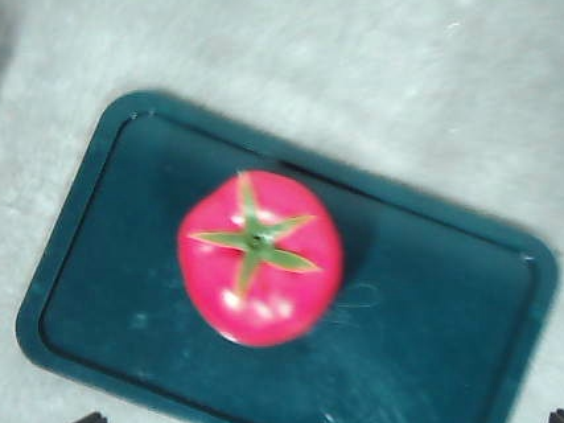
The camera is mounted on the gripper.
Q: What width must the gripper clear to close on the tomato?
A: Approx. 2.9 inches
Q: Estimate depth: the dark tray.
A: Approx. 12.5 inches
